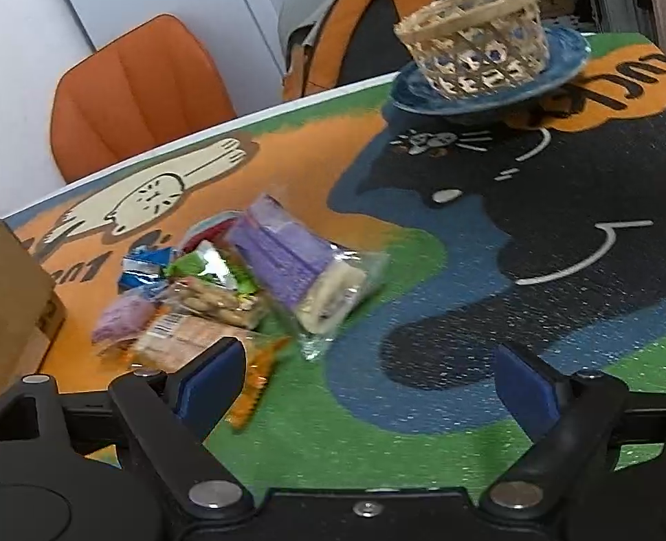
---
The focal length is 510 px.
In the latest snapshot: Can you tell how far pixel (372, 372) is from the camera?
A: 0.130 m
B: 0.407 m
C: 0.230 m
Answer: C: 0.230 m
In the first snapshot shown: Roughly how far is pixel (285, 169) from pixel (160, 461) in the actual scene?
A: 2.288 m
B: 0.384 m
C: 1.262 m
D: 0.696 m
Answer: B: 0.384 m
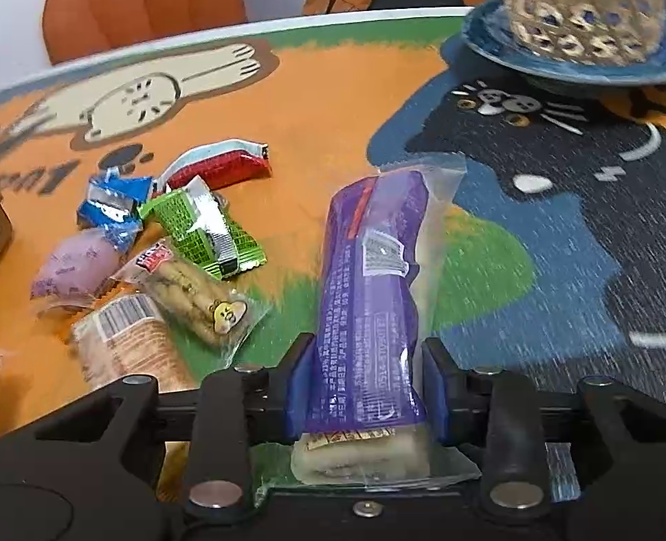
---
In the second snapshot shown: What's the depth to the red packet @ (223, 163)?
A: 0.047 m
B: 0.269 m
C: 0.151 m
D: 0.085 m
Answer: B: 0.269 m
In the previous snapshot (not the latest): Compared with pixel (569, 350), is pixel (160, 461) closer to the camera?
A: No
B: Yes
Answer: B: Yes
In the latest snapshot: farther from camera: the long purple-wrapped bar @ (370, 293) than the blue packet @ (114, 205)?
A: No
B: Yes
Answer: A: No
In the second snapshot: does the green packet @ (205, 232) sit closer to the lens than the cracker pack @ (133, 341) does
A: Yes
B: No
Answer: B: No
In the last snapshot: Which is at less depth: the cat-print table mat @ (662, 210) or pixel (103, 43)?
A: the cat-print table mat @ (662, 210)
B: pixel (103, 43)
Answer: A: the cat-print table mat @ (662, 210)
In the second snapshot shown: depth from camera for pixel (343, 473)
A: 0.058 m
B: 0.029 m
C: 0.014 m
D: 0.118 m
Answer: D: 0.118 m
